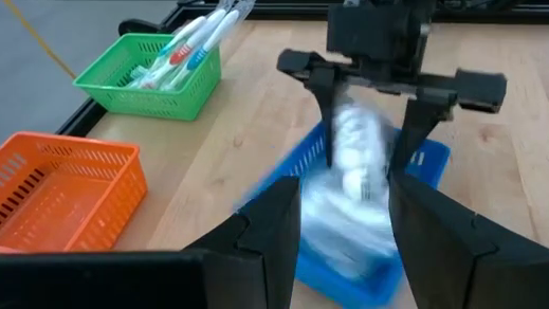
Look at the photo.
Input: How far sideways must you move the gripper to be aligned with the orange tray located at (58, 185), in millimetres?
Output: left: 280mm
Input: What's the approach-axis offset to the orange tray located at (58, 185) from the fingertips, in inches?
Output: around 8.6in
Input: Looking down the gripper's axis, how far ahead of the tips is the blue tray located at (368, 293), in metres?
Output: around 0.072m
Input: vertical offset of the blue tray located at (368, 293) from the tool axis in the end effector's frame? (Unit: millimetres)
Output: down: 123mm
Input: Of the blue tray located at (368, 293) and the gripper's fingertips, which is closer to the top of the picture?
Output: the gripper's fingertips
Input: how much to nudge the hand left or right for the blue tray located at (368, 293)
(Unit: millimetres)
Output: right: 26mm
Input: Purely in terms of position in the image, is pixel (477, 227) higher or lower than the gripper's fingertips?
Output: lower
